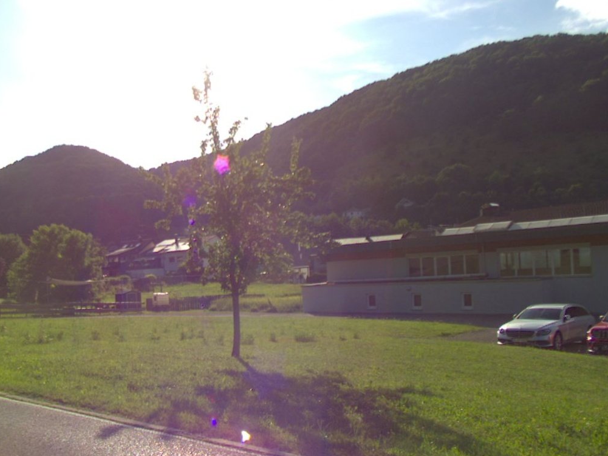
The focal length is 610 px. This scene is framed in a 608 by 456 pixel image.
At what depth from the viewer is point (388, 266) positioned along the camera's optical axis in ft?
143

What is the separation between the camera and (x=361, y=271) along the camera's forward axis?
45050 mm

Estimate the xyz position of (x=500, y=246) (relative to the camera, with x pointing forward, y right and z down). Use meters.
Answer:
(38.79, 11.38, 1.15)

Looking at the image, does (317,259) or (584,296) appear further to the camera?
(317,259)

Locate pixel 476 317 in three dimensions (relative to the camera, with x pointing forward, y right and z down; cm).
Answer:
(3619, 950, 497)

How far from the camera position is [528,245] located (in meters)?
37.8

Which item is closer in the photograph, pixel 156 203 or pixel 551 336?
pixel 156 203

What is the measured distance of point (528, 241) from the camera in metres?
37.7

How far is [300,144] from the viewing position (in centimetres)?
1589

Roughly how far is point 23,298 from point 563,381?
5943 centimetres

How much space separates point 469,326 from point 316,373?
2000cm

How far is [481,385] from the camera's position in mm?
11911

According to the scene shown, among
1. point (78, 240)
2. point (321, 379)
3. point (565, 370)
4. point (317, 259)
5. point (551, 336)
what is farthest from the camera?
point (78, 240)

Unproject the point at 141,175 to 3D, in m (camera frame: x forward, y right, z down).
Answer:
(14.14, -3.85, -1.25)

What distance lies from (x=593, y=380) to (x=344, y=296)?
93.7ft

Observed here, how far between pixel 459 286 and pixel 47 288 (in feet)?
136

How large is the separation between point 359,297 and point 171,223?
28.6 m

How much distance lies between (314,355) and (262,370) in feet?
12.9

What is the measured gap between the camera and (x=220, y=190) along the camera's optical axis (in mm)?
14250

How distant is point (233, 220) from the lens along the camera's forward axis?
13.9 metres

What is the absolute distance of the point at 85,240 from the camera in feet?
216

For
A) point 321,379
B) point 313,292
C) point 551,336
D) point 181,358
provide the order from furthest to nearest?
point 313,292 → point 551,336 → point 181,358 → point 321,379

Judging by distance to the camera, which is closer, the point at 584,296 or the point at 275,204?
the point at 275,204
